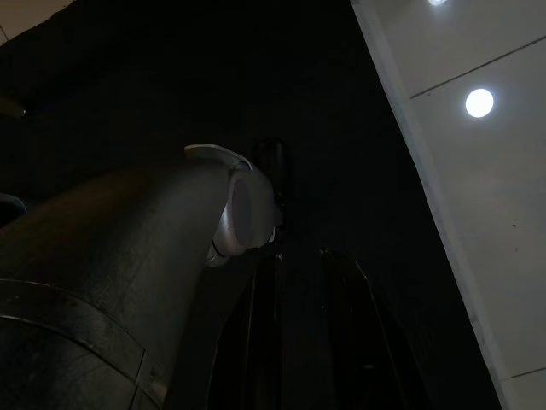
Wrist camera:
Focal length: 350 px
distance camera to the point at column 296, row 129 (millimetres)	614
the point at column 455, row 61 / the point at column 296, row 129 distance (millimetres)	287
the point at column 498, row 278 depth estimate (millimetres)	603
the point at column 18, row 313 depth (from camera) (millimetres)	95
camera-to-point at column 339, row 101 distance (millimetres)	602
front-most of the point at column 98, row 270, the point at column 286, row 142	point at column 98, row 270
